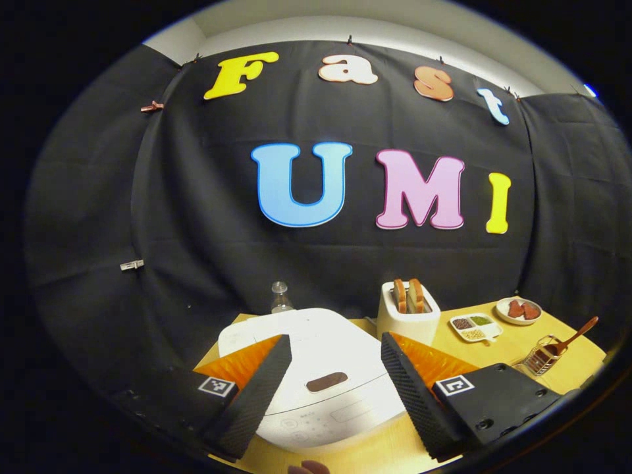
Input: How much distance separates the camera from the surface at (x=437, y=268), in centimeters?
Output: I'd say 69.2cm.
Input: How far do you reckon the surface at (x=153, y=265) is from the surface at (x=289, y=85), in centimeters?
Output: About 94.6cm apart.
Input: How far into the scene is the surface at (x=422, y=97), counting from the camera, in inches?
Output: Depth: 23.5in.
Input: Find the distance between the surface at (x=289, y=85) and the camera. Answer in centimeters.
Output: It's roughly 59.3cm from the lens.
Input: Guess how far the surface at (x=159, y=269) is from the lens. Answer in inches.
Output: Close to 26.5in.
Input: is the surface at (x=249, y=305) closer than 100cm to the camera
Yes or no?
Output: Yes.
